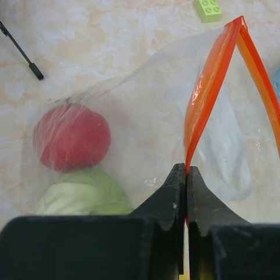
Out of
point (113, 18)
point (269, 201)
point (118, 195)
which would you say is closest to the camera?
point (118, 195)

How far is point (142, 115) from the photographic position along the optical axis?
1.198 ft

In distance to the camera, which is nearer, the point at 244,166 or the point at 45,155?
the point at 45,155

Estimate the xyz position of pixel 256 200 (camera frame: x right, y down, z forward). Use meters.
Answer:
(0.165, 0.086, 0.336)

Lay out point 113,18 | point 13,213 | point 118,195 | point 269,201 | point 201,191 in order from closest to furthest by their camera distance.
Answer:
point 201,191
point 118,195
point 13,213
point 269,201
point 113,18

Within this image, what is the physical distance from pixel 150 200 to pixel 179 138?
0.888 ft

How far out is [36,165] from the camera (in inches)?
13.14

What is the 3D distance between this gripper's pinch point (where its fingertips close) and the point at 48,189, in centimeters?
15.3

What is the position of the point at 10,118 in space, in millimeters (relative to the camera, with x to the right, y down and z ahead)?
(-161, -27, 351)

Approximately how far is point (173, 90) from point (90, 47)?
0.139 m

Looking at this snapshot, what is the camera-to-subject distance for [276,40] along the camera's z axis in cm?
43.3

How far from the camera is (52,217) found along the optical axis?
1.48 inches

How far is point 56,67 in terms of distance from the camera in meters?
0.380

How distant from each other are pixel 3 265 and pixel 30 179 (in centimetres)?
31.7

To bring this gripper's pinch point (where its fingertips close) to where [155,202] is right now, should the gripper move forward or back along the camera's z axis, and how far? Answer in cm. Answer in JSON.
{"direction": "back", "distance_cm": 5.7}

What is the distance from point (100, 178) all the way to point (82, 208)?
0.037 metres

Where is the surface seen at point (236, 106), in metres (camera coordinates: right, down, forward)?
(0.152, -0.052, 0.381)

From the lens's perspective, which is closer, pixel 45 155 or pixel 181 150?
pixel 45 155

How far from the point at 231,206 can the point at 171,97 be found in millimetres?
180

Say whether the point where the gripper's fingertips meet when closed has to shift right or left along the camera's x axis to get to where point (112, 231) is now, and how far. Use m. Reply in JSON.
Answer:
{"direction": "left", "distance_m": 0.030}

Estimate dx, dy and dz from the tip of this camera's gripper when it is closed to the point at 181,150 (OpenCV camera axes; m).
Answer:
(0.032, -0.004, 0.206)

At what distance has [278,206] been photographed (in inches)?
13.12

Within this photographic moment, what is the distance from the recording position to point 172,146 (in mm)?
353

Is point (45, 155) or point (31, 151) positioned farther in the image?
point (31, 151)

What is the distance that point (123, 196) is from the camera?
27.3 centimetres

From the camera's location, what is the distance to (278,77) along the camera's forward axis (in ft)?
1.103

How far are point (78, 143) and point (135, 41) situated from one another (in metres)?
0.215
